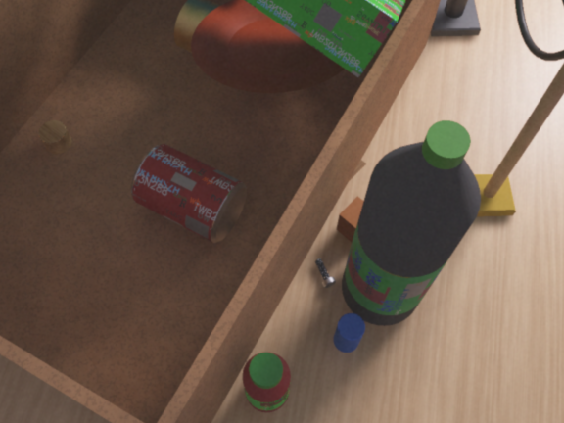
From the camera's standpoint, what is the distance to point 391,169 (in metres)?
0.492

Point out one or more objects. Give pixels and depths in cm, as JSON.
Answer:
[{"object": "bottle", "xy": [410, 224], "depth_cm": 48.7}, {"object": "plate", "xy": [257, 52], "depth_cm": 73.6}, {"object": "bolt", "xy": [325, 274], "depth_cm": 71.7}, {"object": "cylinder", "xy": [349, 332], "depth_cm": 64.5}]

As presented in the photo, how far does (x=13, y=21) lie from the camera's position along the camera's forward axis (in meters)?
0.704

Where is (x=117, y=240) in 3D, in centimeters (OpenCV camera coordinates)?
(-18.8, 3.3, 74.0)

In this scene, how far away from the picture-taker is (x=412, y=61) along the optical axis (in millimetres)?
815

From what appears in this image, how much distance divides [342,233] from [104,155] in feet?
0.995

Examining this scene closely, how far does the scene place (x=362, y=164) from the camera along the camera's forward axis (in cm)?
78.8

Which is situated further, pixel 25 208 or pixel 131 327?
pixel 25 208

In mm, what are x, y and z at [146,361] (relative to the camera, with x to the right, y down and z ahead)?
(-142, 157, 681)

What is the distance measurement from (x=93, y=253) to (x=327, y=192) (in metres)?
0.276

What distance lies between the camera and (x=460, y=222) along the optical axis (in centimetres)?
49.0

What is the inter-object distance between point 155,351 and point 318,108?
0.357m

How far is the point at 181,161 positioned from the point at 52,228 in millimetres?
177

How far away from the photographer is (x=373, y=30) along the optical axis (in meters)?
0.551

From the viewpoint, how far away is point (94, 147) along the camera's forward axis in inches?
31.18

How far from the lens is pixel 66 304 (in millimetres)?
707
